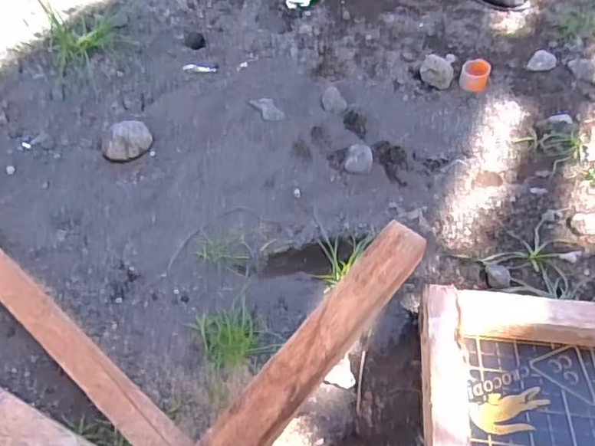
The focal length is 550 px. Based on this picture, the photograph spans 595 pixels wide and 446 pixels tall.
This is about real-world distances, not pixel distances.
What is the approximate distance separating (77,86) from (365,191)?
2.066 ft

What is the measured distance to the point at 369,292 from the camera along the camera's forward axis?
0.592 m

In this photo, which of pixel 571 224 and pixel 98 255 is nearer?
pixel 98 255

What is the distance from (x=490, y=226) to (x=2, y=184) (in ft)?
2.921

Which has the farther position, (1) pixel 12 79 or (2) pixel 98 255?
(1) pixel 12 79

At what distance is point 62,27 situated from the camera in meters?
1.199

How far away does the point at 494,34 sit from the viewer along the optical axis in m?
1.414

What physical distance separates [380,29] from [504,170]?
1.691ft

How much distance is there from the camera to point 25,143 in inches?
40.76

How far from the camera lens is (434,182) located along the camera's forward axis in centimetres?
108.4

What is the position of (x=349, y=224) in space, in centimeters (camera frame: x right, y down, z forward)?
(9.0, 0.3, 95.3)

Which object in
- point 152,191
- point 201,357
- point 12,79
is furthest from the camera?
point 12,79

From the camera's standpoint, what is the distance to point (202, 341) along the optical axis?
2.629 ft

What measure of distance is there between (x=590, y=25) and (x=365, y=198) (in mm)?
865

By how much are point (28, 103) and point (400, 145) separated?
2.486ft

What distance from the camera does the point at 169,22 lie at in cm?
132.1

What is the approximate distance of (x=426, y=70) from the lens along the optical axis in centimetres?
124.6

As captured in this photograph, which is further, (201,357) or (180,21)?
(180,21)

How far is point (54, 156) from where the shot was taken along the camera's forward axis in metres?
1.025

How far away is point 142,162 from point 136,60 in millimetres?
316

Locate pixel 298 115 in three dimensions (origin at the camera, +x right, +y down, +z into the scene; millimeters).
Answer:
(2, -229, 1158)

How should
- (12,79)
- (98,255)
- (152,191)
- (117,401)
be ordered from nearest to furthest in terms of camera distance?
(117,401)
(98,255)
(152,191)
(12,79)

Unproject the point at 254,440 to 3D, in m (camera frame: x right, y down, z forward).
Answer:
(-0.041, 0.207, 0.520)
